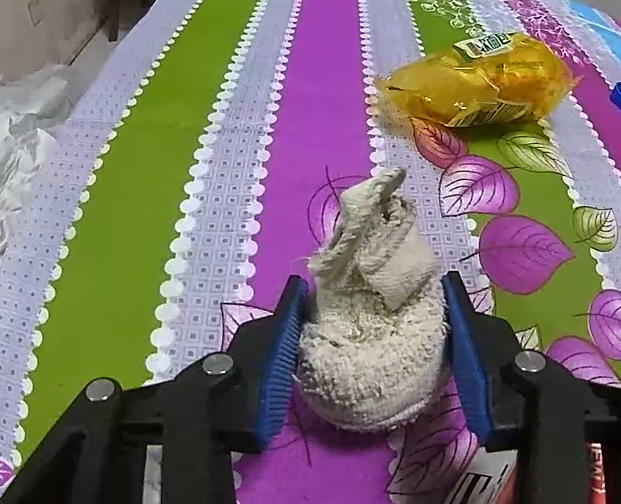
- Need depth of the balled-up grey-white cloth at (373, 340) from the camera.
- approximately 100 mm
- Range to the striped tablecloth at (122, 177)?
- approximately 149 mm
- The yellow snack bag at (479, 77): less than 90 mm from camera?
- no
